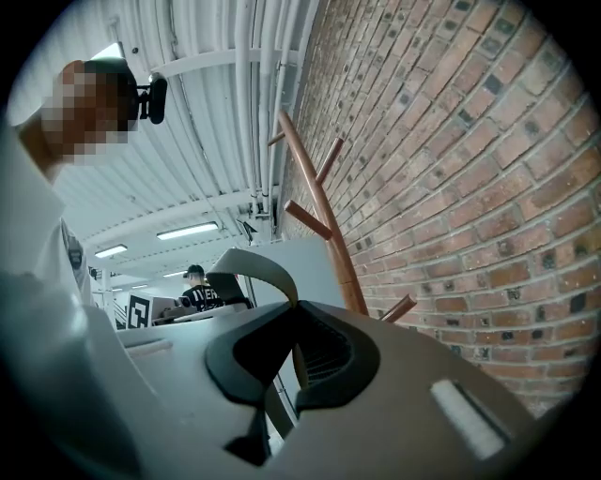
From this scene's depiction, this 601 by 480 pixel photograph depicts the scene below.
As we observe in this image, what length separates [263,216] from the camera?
2636 millimetres

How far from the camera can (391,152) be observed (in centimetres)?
37.7

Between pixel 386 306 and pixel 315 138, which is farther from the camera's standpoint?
pixel 315 138

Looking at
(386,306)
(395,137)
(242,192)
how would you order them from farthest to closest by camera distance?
(242,192) > (386,306) > (395,137)

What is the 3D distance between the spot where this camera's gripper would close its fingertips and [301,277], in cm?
69.3

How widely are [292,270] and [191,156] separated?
1.856 meters

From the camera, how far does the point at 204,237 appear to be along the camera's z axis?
343.2cm

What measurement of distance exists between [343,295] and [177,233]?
303.6cm

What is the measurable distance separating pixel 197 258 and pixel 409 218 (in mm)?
5285

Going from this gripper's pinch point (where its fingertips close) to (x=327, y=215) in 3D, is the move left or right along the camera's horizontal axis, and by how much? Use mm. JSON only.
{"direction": "right", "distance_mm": 52}

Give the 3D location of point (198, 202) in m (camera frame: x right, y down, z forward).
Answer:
(-1.771, -0.614, 2.107)

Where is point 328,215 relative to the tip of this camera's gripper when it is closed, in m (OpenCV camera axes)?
(0.054, -0.091, 0.132)

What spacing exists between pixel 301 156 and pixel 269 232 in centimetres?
324.0

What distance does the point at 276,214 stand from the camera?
295.1 cm

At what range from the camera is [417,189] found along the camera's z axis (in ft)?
1.097

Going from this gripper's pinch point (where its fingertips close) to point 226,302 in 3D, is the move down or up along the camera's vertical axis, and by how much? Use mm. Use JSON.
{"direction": "down", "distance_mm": 35}

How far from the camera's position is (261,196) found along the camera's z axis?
2094 millimetres

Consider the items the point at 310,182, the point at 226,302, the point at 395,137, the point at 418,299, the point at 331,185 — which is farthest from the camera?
the point at 331,185

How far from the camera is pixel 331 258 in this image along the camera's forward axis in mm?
228

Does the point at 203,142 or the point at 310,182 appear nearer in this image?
the point at 310,182

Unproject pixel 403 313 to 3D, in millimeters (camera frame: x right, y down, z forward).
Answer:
(134, 100, 148)

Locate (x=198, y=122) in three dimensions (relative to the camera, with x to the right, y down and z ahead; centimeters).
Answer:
(-106.7, -120.4, 103.5)

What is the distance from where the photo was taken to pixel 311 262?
82.1 cm

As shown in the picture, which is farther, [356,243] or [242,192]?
[242,192]

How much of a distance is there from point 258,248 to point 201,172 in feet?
5.676

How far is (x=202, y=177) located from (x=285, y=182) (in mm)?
1260

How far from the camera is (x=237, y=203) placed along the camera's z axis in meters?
2.384
